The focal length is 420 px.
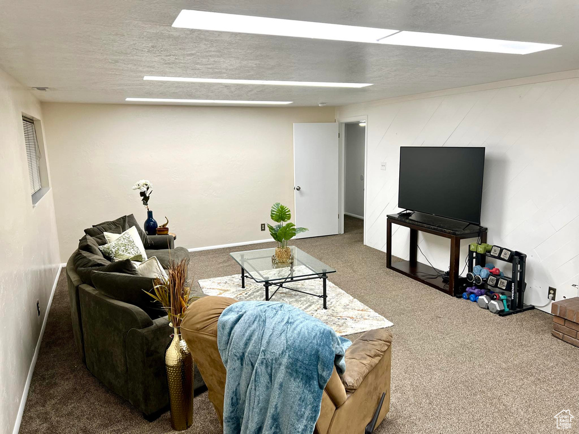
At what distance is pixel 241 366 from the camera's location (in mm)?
1899

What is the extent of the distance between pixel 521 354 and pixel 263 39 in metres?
3.09

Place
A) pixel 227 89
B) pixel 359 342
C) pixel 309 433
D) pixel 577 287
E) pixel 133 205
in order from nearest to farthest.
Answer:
pixel 309 433, pixel 359 342, pixel 577 287, pixel 227 89, pixel 133 205

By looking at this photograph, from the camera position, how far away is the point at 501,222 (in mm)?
4539

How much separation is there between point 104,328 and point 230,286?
2300mm

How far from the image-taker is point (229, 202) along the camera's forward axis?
7.01 m

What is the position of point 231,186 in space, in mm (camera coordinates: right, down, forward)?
(-974, -518, 6984)

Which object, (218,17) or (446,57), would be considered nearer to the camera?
(218,17)

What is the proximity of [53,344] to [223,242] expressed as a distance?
3.61 meters

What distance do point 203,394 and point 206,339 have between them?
1071 mm

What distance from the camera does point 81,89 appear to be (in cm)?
438

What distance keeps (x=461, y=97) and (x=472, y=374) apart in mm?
3210

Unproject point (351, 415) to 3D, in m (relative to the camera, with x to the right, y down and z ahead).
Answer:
(0.32, 1.00, 2.10)

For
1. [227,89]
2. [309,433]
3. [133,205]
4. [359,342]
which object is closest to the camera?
[309,433]

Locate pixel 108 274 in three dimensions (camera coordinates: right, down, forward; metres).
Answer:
(-1.22, 0.39, 2.79)

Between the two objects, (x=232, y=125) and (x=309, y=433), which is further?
(x=232, y=125)

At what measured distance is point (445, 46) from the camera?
264 centimetres

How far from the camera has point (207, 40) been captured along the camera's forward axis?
7.70ft

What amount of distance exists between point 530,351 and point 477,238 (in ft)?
5.56

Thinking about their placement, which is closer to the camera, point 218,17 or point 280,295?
point 218,17

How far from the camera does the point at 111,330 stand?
2.72 m

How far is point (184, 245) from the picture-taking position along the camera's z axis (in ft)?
22.3

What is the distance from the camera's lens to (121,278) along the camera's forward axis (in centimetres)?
273
